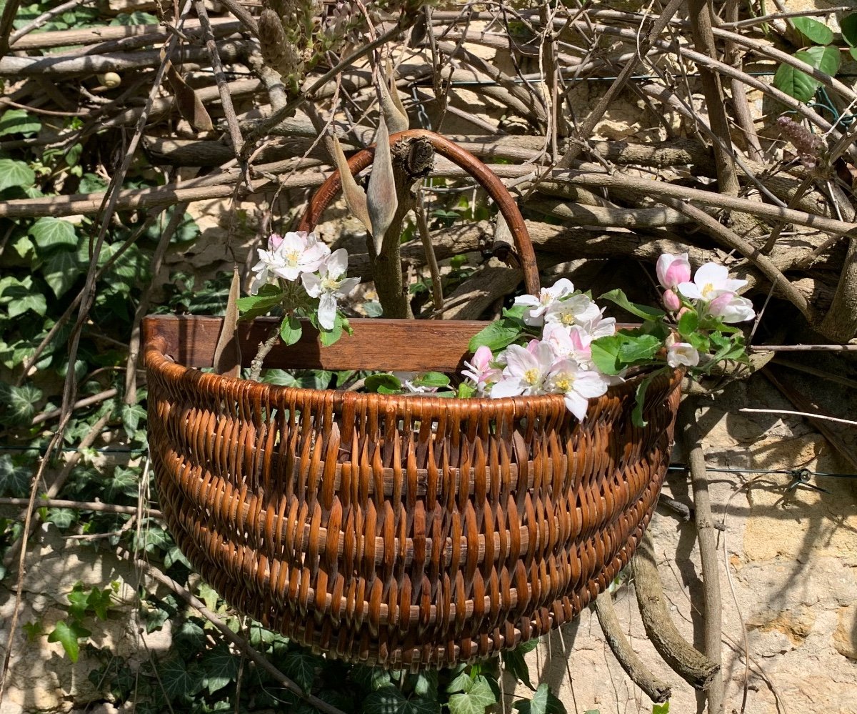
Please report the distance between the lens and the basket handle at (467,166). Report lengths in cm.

84cm

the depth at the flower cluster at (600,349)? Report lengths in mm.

734mm

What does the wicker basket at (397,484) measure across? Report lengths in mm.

319mm

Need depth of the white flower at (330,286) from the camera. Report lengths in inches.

32in

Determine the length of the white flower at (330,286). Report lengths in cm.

6cm

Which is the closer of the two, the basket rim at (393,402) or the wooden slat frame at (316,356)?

the basket rim

